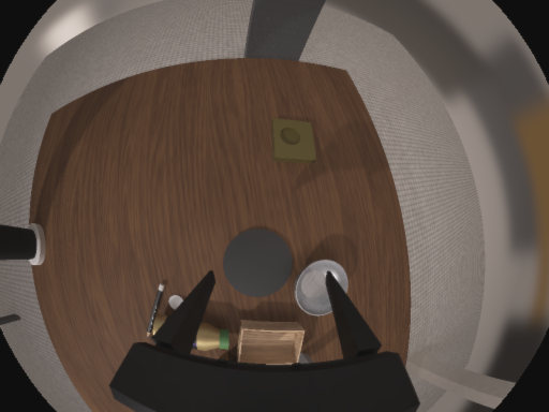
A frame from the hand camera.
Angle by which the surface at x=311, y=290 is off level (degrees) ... 0
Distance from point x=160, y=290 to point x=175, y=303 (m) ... 0.03
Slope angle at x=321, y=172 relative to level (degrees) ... 0
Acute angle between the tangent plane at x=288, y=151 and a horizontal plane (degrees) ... 1
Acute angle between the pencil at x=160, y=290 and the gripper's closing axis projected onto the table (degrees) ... 68
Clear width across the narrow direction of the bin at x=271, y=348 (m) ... 0.06
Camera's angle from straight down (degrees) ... 16
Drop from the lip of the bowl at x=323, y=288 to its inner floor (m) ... 0.03
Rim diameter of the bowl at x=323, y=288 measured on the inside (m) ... 0.08
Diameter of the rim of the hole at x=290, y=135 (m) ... 0.04
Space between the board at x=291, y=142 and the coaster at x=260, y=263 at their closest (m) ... 0.11
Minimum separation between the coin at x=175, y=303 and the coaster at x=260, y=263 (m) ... 0.08
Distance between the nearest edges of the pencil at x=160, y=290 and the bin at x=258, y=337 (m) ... 0.12
